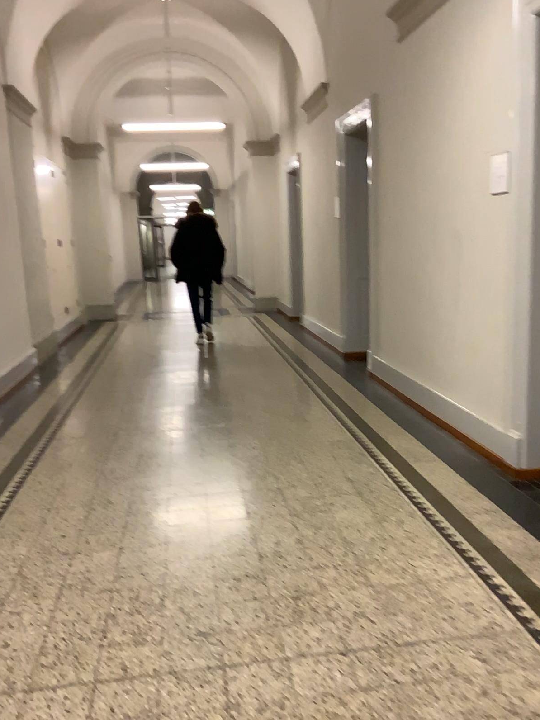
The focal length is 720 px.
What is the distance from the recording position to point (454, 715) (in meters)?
1.99

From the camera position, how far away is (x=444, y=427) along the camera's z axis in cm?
480

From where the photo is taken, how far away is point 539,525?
3227 mm

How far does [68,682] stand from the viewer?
7.34 feet

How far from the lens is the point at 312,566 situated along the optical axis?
9.66ft

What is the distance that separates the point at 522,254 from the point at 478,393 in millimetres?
1063

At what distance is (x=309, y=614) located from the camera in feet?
8.42

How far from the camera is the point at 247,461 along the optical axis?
4325 mm

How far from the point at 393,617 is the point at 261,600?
50 cm

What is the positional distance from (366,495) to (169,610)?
1.39 m

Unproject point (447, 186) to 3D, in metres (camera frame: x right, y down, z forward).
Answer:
(1.13, -1.10, 4.58)

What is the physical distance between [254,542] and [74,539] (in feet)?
2.73

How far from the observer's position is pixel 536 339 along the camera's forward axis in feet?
12.3

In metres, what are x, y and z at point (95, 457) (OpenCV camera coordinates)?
(-1.08, 0.61, 4.47)

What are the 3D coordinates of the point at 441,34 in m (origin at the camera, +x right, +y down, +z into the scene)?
(1.08, -2.06, 4.58)

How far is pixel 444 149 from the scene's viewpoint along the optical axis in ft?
15.1

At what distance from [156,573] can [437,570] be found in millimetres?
1138
